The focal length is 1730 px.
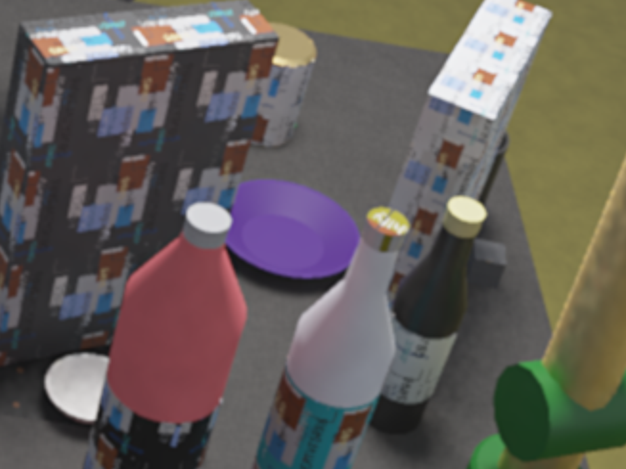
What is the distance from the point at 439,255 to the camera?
1420mm

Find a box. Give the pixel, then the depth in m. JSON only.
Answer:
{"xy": [464, 121], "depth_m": 1.420}

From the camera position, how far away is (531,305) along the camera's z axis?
67.49 inches

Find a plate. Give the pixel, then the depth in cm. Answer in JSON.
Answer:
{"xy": [291, 230], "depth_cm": 170.5}

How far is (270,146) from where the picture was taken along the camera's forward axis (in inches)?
71.13

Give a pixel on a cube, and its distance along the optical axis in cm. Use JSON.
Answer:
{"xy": [485, 263], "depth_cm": 170.0}

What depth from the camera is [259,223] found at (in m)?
1.701

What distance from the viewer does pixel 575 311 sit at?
4.435 ft

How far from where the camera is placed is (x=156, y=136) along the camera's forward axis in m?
1.381

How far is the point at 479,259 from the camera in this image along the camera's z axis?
169.8 centimetres

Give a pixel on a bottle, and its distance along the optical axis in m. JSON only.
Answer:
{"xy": [161, 393], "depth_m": 1.223}
